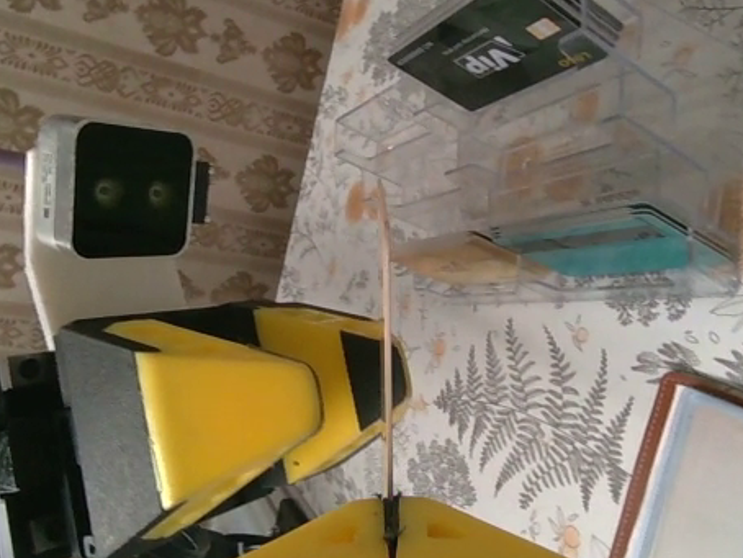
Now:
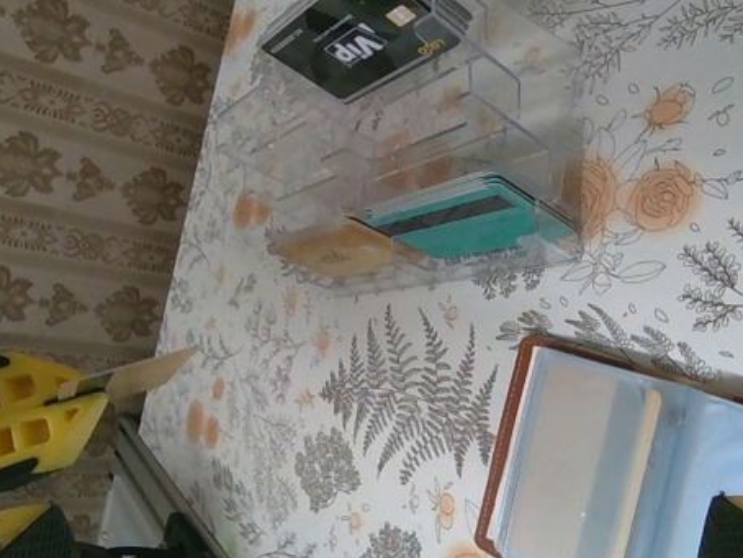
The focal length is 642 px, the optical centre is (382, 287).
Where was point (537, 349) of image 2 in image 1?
[681, 389]
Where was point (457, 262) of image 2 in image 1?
[588, 281]
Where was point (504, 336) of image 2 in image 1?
[642, 367]
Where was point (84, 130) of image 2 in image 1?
[200, 120]
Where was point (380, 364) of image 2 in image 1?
[500, 379]
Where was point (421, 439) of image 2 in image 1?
[543, 464]
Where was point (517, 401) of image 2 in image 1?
[657, 442]
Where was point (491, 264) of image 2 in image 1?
[628, 287]
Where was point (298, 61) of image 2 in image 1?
[425, 72]
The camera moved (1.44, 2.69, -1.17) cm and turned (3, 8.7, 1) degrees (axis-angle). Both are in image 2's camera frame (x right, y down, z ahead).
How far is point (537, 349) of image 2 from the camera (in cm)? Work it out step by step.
Match in image 1: (681, 389)
Lens distortion: small
Without the rotation = (681, 389) rotated by (-3, -8.7, -1) degrees = (573, 413)
Shift in y = 413 - 349 = 64 px
Pixels from centre = 413 - 287 = 126 px
Depth = (focal length * move down - pixels from centre * move ahead) / shift = (642 * 2.69 - 126 * (-1.17)) / 64 = (1726.98 - (-147.42)) / 64 = 1874.4 / 64 = 29.3 cm
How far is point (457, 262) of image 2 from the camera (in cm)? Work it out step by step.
Match in image 1: (588, 281)
Lens distortion: small
Without the rotation = (588, 281) rotated by (-3, -8.7, -1) degrees = (485, 312)
Shift in y = 312 - 262 = 50 px
Pixels from centre = 312 - 287 = 25 px
Depth = (focal length * move down - pixels from centre * move ahead) / shift = (642 * 2.69 - 25 * (-1.17)) / 50 = (1726.98 - (-29.25)) / 50 = 1756.23 / 50 = 35.1 cm
